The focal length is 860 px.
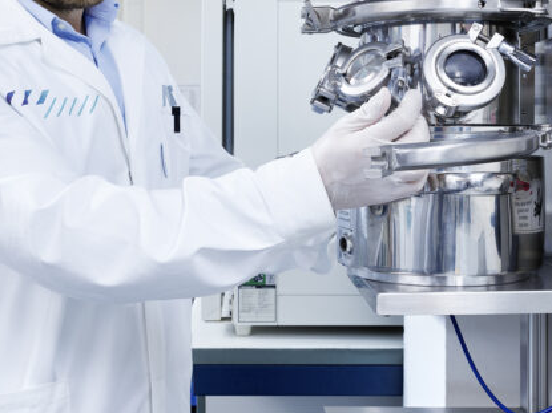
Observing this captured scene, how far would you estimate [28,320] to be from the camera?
1.09 metres

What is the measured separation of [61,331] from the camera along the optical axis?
1.09 metres

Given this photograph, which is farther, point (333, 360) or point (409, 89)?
point (333, 360)

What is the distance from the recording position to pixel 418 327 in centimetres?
153

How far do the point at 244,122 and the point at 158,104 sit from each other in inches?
26.9

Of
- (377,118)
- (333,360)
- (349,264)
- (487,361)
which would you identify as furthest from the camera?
(333,360)

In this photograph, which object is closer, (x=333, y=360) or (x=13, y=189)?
(x=13, y=189)

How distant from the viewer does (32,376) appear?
3.56 ft

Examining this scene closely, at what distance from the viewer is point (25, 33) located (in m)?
1.10

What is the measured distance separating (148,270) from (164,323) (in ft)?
1.19

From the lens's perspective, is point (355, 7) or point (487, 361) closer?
point (355, 7)

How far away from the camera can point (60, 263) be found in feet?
2.87

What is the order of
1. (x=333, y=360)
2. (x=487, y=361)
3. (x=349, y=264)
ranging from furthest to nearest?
(x=333, y=360), (x=487, y=361), (x=349, y=264)

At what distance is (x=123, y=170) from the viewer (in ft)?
3.78

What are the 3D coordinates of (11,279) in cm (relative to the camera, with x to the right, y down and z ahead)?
(-32, 9, 109)

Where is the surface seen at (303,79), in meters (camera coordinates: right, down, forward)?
(0.06, -0.29, 1.91)

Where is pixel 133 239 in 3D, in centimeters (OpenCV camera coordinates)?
(-14, 3, 87)

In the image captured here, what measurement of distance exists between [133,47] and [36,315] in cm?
42

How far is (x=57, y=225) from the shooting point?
2.87 ft

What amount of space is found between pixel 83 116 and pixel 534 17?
22.5 inches

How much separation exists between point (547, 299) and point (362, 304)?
3.36 feet

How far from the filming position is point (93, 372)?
1111 mm

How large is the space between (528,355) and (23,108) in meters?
0.74
